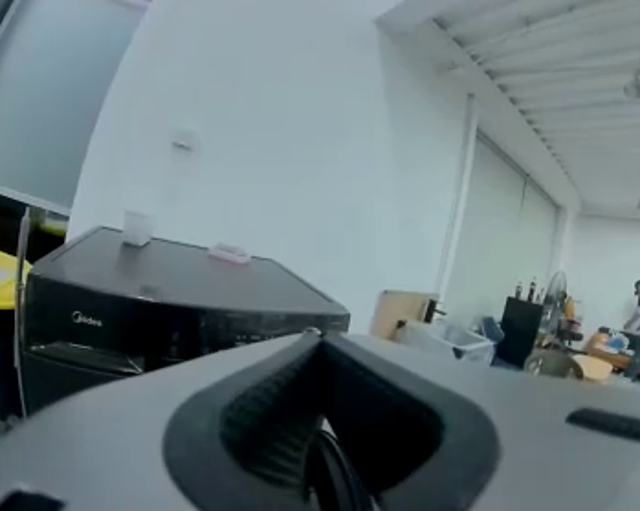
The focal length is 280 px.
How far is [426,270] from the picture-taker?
1.96 metres

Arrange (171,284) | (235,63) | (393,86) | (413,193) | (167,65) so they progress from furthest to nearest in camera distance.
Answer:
(413,193)
(393,86)
(235,63)
(167,65)
(171,284)

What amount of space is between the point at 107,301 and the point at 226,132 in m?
0.96

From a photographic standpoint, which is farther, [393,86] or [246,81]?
[393,86]

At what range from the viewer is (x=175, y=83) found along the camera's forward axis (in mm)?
928

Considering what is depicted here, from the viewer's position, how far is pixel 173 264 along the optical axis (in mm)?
575

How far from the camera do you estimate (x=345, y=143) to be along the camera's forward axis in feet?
4.58

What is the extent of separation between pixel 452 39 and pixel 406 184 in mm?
1186

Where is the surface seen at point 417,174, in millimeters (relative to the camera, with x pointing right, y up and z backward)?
(654, 526, -1721)

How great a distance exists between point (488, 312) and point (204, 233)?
10.406 ft

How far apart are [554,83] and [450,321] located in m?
2.33

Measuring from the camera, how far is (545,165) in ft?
9.21

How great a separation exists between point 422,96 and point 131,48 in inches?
68.13

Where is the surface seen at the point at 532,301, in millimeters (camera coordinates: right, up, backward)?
(2122, -541, -2409)

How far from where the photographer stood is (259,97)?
111.7cm

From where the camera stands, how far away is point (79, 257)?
0.41m

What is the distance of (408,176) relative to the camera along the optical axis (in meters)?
1.68

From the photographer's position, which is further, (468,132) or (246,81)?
(468,132)

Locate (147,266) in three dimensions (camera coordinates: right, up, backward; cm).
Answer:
(-34.2, -3.2, -50.4)

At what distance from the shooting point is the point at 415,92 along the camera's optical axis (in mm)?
1567

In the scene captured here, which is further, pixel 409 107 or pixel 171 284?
pixel 409 107

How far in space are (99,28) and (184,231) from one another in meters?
1.17

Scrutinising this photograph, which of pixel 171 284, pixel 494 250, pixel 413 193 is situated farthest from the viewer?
pixel 494 250
